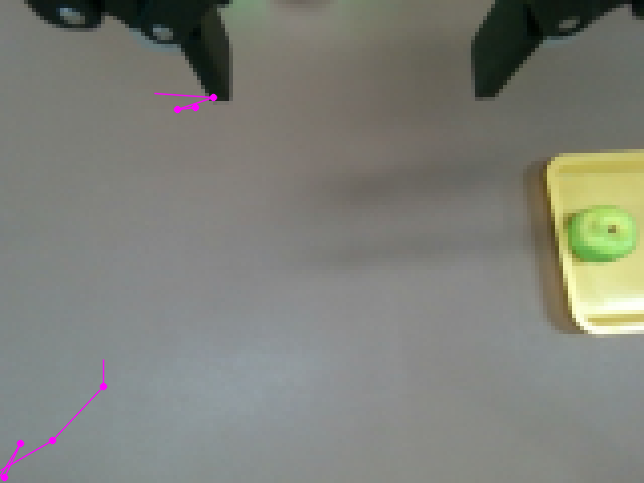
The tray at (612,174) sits 0.624 m from the camera.
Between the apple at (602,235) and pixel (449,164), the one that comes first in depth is the apple at (602,235).
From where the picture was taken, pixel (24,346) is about 0.547 m away.
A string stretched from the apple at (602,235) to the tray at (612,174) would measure 0.152 m.
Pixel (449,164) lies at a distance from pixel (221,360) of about 0.438 m.
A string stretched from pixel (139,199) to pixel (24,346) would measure 0.246 m.
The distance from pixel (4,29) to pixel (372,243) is 0.666 m.
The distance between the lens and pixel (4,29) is 0.646 m.
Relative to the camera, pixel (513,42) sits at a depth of 0.117 m.
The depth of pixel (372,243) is 0.594 m.
